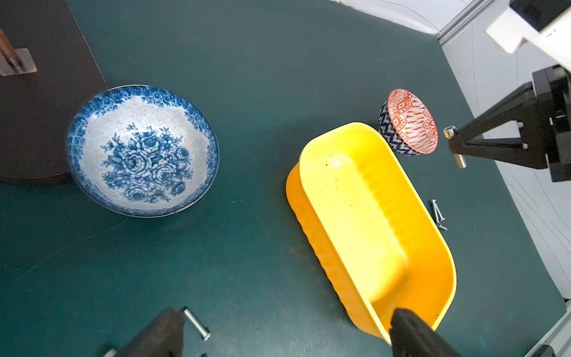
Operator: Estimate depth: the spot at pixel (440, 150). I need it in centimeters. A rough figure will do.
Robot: Maybe 52 centimeters.
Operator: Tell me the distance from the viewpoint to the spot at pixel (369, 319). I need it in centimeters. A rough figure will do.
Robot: Somewhere near 24 centimeters.
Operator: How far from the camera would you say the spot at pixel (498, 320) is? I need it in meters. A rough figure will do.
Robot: Somewhere near 0.42 meters.
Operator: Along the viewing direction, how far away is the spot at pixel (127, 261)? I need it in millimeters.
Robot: It's about 222 millimeters away.
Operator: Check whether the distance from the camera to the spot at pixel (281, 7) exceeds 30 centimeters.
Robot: yep
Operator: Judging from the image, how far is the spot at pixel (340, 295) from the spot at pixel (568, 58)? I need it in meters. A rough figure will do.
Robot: Roughly 0.27 meters in a straight line.
